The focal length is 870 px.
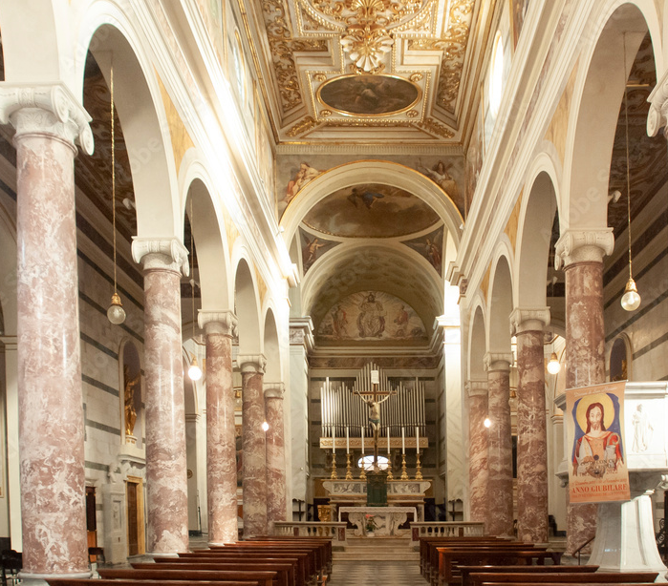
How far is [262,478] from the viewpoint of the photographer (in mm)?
19087

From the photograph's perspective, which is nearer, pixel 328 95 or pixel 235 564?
pixel 235 564

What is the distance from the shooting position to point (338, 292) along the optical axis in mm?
34552

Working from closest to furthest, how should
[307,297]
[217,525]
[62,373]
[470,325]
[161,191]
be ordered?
1. [62,373]
2. [161,191]
3. [217,525]
4. [470,325]
5. [307,297]

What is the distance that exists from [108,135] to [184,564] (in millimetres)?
9134

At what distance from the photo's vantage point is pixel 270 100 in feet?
66.0

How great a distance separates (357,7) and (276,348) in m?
9.46

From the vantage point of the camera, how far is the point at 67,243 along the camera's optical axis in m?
6.96

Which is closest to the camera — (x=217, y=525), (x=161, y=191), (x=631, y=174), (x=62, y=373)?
(x=62, y=373)

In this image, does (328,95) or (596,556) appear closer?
(596,556)

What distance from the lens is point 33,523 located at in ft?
21.5

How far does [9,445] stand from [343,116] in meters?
10.9

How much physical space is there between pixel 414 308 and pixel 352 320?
261 centimetres

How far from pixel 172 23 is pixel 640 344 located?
13388 mm

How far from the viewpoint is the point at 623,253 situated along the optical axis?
20705 millimetres

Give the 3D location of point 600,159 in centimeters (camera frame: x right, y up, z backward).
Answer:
(313, 157, -1005)

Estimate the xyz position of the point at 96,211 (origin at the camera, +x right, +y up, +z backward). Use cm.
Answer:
(-493, 170, -1816)

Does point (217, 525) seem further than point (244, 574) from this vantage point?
Yes

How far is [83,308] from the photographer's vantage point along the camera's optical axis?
17269mm

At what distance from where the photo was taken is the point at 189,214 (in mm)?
13430

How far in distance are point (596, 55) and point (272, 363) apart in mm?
14852

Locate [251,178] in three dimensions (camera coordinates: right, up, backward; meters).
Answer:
(-1.55, 2.16, -16.46)

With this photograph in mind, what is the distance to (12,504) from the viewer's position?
15.4m
